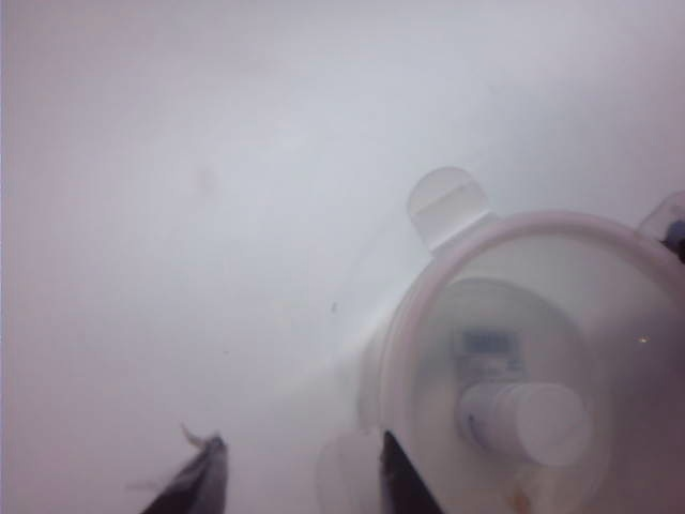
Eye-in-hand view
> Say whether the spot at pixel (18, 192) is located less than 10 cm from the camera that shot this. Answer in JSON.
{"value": false}
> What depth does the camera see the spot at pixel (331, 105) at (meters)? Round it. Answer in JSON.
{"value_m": 0.28}
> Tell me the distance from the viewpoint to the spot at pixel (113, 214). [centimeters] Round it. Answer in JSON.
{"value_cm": 24}
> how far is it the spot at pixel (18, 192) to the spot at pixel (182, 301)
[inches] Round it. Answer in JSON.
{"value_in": 4}
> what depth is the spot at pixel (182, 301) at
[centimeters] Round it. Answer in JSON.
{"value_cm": 24}
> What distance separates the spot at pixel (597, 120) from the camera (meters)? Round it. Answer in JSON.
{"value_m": 0.32}
